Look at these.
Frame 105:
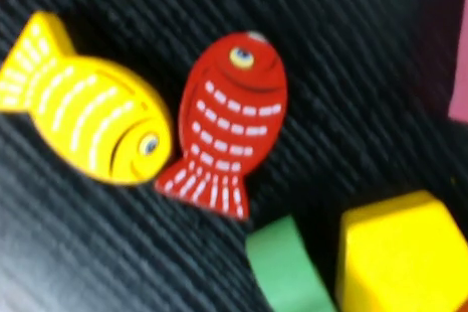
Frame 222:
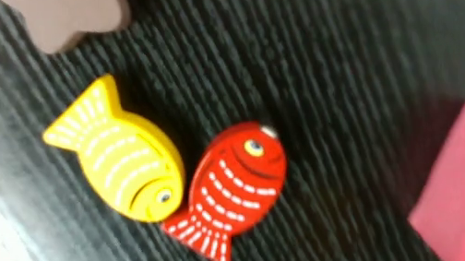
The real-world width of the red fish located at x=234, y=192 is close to 24 mm.
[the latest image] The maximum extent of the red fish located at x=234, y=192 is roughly 42 mm.
